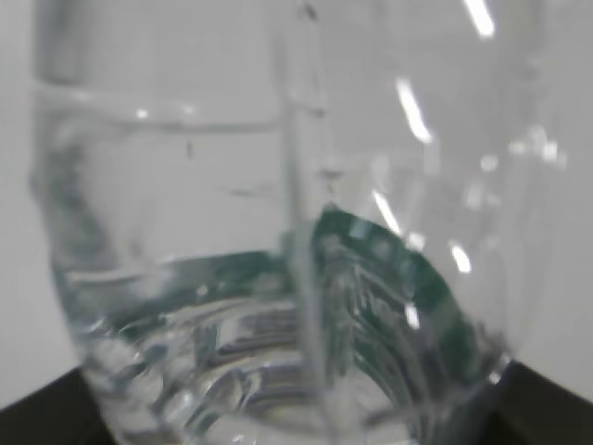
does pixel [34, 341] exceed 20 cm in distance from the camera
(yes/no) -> yes
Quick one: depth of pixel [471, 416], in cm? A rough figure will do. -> 8 cm
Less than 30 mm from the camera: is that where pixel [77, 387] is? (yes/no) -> no
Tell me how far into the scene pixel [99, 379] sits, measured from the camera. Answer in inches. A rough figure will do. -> 3 in
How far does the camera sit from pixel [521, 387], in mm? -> 74 mm
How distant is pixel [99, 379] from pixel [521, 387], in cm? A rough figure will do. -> 7 cm
